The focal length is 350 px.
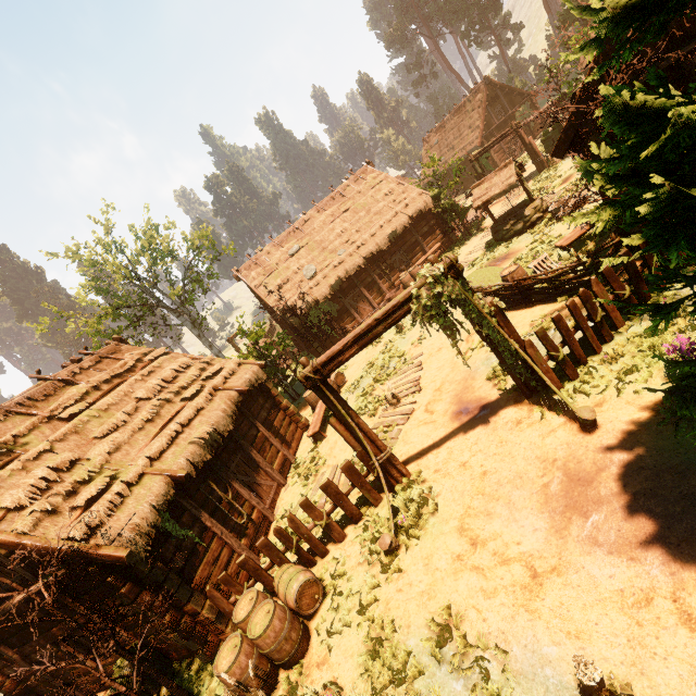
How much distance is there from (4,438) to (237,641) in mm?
8037

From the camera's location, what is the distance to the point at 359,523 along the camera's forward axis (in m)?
8.09

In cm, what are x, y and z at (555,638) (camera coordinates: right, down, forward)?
(254, 357, 427)

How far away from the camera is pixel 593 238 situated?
11.1 meters

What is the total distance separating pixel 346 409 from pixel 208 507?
202 inches

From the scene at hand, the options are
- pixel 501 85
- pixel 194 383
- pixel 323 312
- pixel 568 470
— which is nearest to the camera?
pixel 568 470

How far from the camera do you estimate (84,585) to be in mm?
7625

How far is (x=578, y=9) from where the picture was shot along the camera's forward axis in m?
2.60

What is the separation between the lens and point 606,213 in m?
2.87

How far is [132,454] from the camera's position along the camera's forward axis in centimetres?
926

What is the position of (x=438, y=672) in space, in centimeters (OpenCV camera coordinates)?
(124, 445, 477)

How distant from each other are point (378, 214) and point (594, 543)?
69.8 feet

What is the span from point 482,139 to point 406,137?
49126 mm

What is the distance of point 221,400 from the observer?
11719 millimetres

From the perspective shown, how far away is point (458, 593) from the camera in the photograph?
5438 mm

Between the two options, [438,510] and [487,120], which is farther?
[487,120]

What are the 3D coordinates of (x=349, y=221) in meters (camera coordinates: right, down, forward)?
(0.11, -8.42, 23.12)

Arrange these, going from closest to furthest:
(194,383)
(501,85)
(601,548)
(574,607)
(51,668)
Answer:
1. (574,607)
2. (601,548)
3. (51,668)
4. (194,383)
5. (501,85)

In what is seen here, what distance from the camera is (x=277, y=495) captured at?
11.8 meters

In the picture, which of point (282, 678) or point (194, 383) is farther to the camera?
point (194, 383)

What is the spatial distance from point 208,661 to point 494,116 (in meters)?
45.2

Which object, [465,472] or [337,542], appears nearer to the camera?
[465,472]

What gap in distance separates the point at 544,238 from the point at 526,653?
13790 mm
